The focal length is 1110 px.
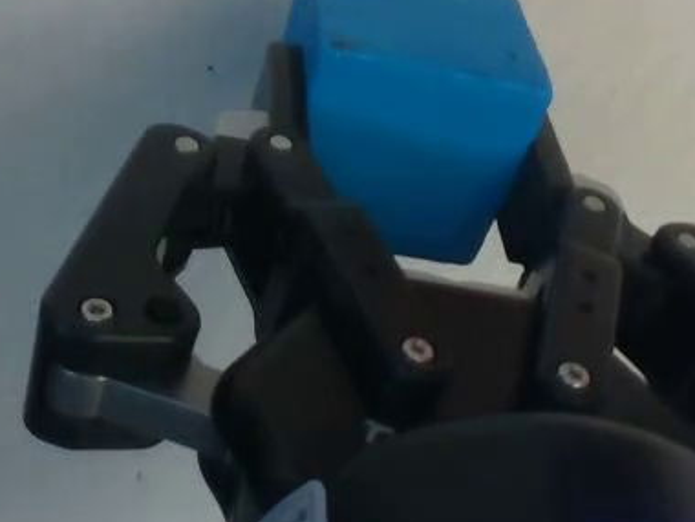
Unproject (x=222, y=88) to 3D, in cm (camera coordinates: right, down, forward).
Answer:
(-3.9, -5.3, 34.4)

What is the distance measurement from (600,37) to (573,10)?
13 mm

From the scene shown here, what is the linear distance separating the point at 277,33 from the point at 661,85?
0.121 metres

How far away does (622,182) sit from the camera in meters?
0.378

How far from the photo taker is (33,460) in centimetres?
44.3

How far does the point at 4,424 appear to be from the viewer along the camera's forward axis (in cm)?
42.9

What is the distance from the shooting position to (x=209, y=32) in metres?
0.332

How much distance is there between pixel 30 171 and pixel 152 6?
0.072 m

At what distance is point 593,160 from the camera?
37.2 centimetres

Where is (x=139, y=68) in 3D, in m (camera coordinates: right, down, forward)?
(-0.064, -0.059, 0.338)

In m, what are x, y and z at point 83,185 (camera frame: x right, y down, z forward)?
(-0.087, -0.025, 0.363)

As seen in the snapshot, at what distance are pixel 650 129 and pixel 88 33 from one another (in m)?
0.179

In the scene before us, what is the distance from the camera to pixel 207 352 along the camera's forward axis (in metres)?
0.409

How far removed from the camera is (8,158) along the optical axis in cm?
35.4

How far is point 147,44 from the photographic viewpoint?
13.11 inches

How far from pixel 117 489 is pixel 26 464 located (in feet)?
0.129

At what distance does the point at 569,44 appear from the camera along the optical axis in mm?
345
